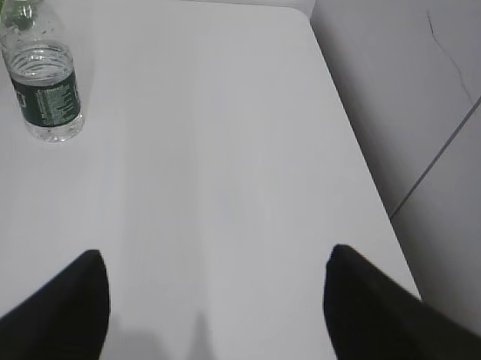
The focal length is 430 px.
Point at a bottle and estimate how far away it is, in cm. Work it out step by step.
Pixel: (37, 56)
Opposite edges: (10, 78), (71, 59)
Apparent size = sqrt((71 - 10)**2 + (78 - 59)**2) = 64 px
Real size ~ 5.5 cm
Distance from the camera = focal length * real size / apparent size = 430 * 5.5 / 64 = 37.0 cm
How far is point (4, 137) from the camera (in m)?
0.443
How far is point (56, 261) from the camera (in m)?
0.365
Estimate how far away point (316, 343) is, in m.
0.351
